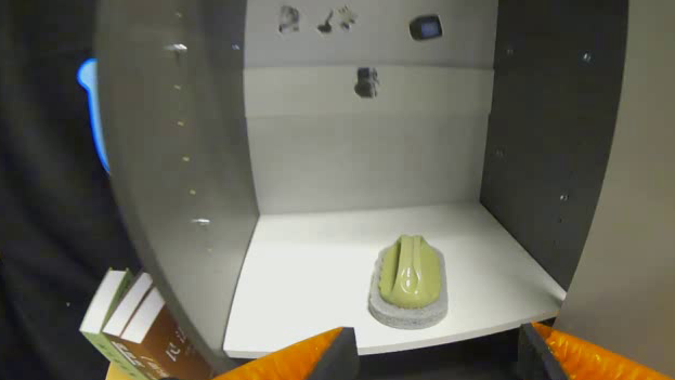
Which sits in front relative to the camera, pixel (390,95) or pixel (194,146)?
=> Pixel (194,146)
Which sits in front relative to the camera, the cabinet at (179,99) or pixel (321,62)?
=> The cabinet at (179,99)
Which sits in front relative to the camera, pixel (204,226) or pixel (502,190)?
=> Pixel (204,226)
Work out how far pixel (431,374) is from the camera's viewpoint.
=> About 42.0cm
